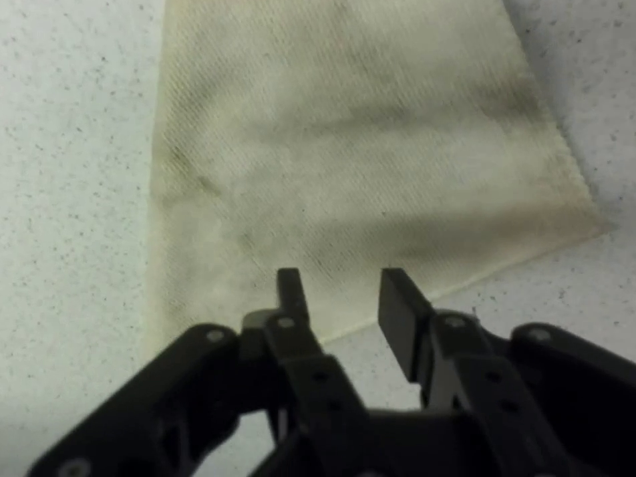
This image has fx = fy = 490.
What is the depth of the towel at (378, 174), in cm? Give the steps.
Physical size ≈ 19.4 cm
Endpoints: (151, 174), (580, 174)
Size in the image = 580 - 151 = 429 px
Distance = focal length · physical size / size in the image = 490 · 19.4 / 429 = 22.2 cm
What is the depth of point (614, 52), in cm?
18.7
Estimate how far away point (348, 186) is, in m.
0.230
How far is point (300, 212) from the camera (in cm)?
24.1
